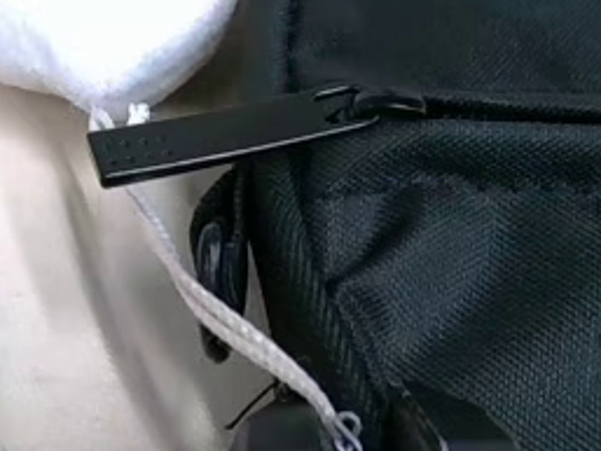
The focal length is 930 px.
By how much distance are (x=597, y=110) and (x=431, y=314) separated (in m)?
0.04

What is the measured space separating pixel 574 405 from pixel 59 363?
0.209ft

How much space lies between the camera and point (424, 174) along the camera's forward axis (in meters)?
0.11

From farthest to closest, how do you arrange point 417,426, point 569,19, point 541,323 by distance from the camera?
point 569,19
point 541,323
point 417,426

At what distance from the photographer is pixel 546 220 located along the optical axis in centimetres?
11.0

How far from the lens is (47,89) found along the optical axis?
135 millimetres

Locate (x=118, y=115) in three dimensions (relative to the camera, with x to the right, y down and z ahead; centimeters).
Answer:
(-2.5, -1.5, 12.8)

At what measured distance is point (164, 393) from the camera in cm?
11.7

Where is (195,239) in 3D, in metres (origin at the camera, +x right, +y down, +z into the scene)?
(-0.012, 0.002, 0.108)

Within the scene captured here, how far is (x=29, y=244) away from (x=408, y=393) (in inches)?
2.61

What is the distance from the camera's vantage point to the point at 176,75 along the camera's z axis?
5.04 inches

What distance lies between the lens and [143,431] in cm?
11.4

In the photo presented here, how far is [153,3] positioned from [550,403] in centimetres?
7.2

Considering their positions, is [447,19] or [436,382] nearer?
[436,382]

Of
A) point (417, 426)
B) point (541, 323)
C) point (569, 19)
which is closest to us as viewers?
point (417, 426)

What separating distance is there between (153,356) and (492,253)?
45mm

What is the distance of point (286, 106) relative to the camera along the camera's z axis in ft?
0.36

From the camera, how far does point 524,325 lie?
102mm

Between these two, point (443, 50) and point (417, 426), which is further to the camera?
point (443, 50)

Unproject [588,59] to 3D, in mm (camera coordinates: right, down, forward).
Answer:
(39, -22, 128)

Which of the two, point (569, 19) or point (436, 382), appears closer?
point (436, 382)

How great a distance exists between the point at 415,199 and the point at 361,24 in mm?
33

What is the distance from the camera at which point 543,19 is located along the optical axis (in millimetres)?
136
